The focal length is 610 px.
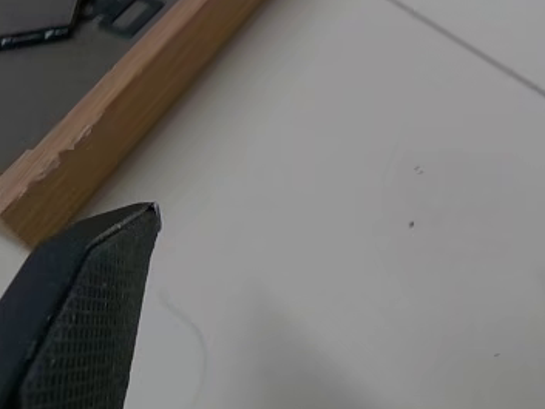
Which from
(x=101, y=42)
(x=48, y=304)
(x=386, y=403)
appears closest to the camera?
(x=48, y=304)

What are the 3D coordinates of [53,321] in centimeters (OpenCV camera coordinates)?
(-2.3, 1.2, 6.6)

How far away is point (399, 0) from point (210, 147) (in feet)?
0.27

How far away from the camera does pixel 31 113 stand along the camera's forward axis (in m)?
0.17

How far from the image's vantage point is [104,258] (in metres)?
0.08

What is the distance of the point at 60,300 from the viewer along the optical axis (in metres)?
0.07

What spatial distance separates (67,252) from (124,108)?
0.10 m

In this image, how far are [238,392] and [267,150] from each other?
2.81 inches

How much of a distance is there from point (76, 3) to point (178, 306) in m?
0.10

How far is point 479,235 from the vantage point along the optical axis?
14.7 cm

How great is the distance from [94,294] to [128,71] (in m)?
0.11

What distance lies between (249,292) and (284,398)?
2.8 centimetres

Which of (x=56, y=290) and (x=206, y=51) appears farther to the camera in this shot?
(x=206, y=51)

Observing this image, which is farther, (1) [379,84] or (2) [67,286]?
(1) [379,84]

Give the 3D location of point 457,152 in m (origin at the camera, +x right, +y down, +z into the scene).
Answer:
(0.051, -0.015, 0.165)

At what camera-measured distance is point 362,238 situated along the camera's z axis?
0.15 metres

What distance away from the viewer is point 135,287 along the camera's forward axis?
3.62 inches

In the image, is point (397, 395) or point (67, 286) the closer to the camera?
point (67, 286)

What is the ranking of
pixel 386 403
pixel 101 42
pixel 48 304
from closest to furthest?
1. pixel 48 304
2. pixel 386 403
3. pixel 101 42

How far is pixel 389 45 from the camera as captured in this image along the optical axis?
193 mm

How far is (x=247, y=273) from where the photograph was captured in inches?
6.10

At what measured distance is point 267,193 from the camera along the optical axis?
0.17 m

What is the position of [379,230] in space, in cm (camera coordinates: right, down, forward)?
(2.7, 0.7, 15.4)
